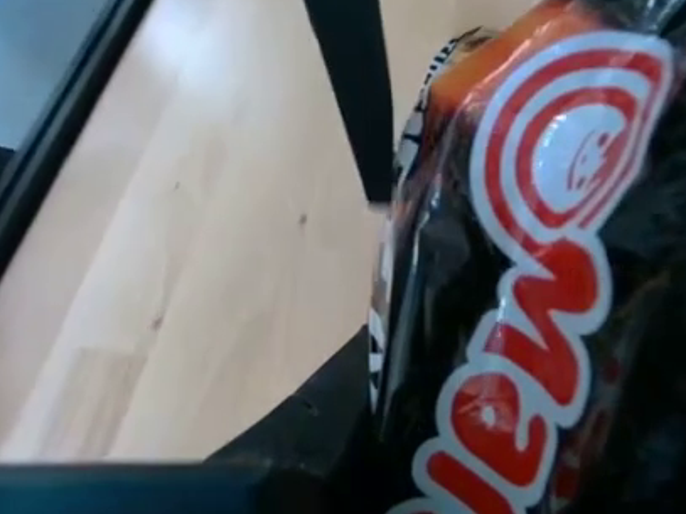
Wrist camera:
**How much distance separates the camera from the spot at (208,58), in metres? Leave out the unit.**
0.300

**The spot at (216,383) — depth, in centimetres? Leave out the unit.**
21.5

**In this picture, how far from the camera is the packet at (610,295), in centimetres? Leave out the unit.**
5.5

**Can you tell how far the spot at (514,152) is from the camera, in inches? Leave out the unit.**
2.4

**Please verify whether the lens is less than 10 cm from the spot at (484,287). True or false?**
true

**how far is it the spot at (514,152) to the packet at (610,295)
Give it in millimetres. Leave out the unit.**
19

